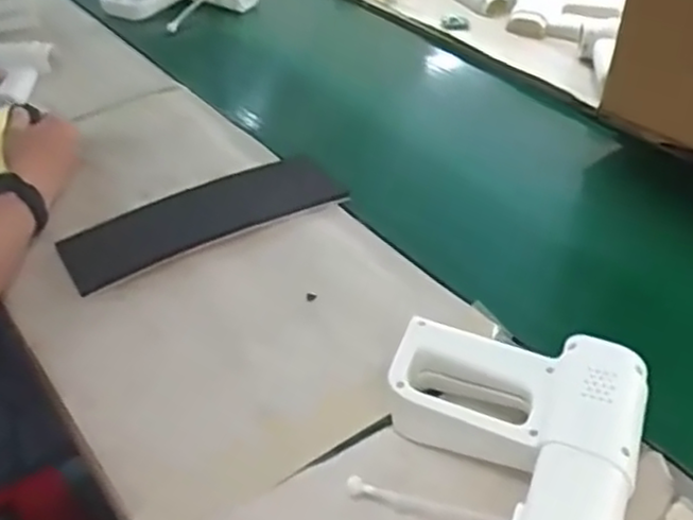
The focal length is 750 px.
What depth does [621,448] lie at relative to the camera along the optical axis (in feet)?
1.608

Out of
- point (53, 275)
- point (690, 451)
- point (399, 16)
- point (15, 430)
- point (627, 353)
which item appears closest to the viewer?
point (627, 353)

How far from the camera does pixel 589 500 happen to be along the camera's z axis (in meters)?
0.467

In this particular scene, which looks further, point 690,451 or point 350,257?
point 690,451

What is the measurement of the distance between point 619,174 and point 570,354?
521 mm

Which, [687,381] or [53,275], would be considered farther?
[687,381]

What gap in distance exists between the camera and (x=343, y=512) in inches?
20.74

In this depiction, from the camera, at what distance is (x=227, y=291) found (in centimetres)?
68.9

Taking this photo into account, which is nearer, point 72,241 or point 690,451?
point 72,241

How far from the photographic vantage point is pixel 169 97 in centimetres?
94.4

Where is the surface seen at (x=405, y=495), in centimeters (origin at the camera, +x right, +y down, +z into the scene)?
(4.3, 17.1, 54.1)

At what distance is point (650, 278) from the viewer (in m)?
0.999

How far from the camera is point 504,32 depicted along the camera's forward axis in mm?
1261

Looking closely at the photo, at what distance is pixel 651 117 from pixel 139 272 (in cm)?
62.0

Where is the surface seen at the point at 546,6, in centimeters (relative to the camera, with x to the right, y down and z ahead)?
(33.1, -41.9, 126.5)

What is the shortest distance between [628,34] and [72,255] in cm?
66.9

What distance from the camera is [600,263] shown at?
105.2cm

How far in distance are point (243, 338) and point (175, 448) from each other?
117 millimetres

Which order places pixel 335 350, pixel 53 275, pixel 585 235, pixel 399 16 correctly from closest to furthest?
pixel 335 350 < pixel 53 275 < pixel 585 235 < pixel 399 16

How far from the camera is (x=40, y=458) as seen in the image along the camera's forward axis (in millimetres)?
869

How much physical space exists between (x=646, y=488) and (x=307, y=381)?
10.46 inches

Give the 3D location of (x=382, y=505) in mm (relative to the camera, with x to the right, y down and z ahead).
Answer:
(26, 176, 531)

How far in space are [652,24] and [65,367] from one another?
718 mm
